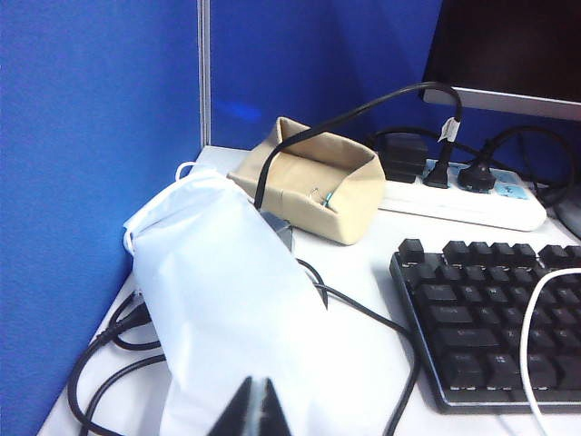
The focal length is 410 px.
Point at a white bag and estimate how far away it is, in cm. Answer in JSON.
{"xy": [239, 312], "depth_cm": 23.8}
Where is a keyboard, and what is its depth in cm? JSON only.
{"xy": [465, 294], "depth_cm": 29.6}
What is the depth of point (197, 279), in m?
0.258
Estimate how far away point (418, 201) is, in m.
0.450
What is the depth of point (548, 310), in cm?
29.4
